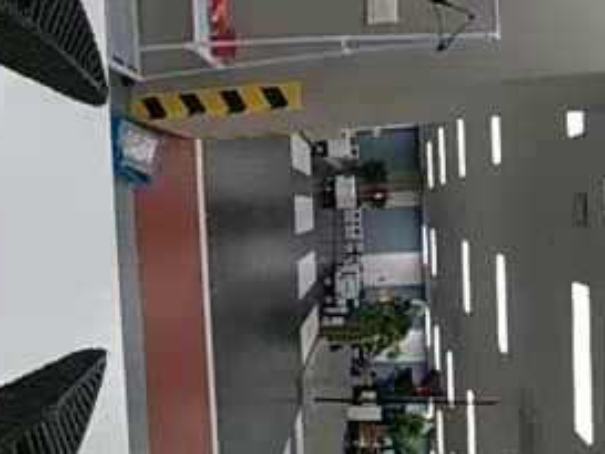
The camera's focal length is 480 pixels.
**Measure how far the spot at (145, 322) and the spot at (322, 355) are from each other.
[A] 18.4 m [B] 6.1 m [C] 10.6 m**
B

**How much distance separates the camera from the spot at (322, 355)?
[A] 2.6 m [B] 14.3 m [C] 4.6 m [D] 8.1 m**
D

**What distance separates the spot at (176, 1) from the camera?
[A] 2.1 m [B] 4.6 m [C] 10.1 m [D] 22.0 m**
A

